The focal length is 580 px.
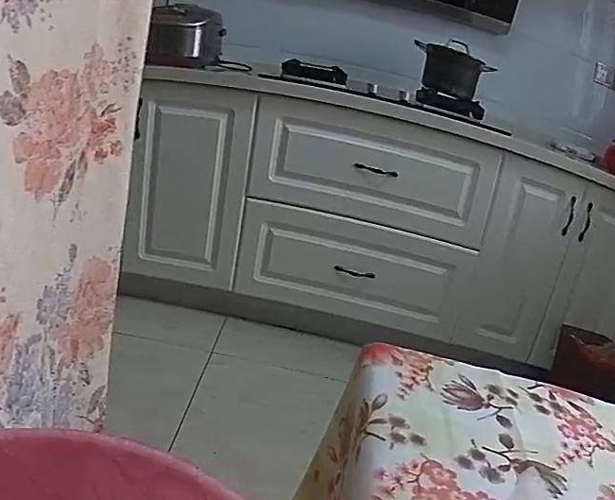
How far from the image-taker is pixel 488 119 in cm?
202.4

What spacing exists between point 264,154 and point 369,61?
0.690 meters

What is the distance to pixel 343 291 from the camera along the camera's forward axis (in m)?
1.847

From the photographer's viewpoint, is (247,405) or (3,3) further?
(247,405)

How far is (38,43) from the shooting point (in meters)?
0.398

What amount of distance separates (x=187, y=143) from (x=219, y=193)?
7.15 inches

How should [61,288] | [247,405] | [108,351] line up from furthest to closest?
[247,405] → [108,351] → [61,288]

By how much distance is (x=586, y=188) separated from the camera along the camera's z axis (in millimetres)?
1702

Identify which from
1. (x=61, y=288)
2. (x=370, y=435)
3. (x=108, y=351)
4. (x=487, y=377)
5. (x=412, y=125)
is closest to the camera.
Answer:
(x=370, y=435)

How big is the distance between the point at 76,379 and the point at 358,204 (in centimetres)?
128.5

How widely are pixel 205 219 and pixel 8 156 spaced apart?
1.431 metres

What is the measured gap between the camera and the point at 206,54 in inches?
72.26

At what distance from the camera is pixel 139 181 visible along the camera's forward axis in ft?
5.831

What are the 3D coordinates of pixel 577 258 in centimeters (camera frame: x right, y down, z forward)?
(88.7, -2.1, 176.7)

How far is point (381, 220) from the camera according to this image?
1.777 metres

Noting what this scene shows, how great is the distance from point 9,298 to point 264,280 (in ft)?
4.767

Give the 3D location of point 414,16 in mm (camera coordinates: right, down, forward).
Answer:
(441, -887, 2072)

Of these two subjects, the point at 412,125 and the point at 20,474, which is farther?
the point at 412,125

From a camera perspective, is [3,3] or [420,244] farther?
[420,244]

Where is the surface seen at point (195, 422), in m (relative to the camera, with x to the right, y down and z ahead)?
(-0.270, 0.419, 1.354)

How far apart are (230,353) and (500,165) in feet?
3.295

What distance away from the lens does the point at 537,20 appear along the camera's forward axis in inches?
80.97

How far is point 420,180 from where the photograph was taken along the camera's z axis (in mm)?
1735
